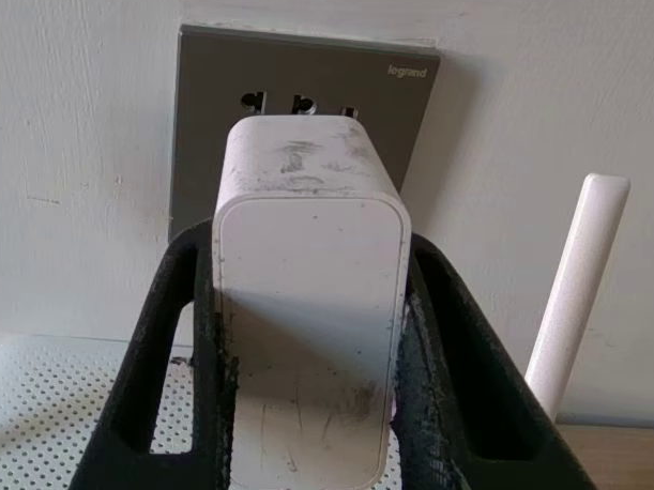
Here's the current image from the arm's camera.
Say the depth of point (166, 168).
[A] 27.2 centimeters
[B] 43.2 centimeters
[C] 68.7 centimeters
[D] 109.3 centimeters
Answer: A
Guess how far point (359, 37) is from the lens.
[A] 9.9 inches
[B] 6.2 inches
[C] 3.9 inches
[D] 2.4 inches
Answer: A
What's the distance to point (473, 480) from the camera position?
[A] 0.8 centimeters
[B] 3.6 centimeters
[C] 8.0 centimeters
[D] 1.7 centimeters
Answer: C
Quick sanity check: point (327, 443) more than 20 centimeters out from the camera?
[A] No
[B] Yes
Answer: A
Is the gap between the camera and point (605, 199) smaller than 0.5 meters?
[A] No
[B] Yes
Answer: B
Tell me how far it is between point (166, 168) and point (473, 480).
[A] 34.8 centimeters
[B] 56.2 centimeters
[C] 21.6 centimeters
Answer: C
